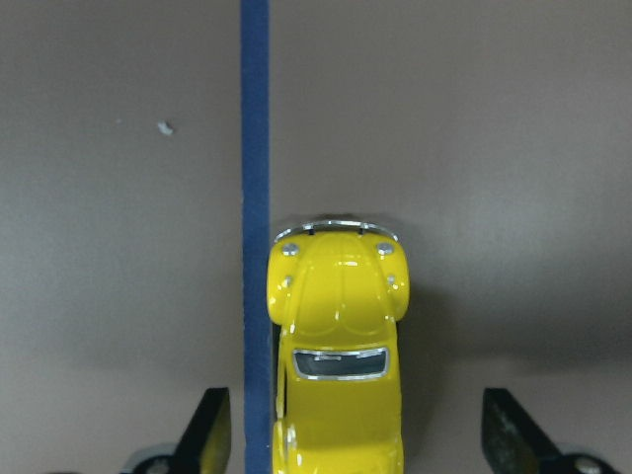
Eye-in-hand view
[INFO] point [61, 30] range from camera: 6 inches
[INFO] point [41, 284] depth estimate: 7 inches
[INFO] lens-to-point [541, 32] distance: 7 inches
[INFO] point [293, 223] distance to camera: 7 inches
[INFO] measured depth of point [442, 107]: 7 inches
[INFO] point [64, 209] depth value: 7 inches
[INFO] sensor-to-point [230, 384] distance: 7 inches
[INFO] range point [230, 384] to point [293, 223]: 3 inches
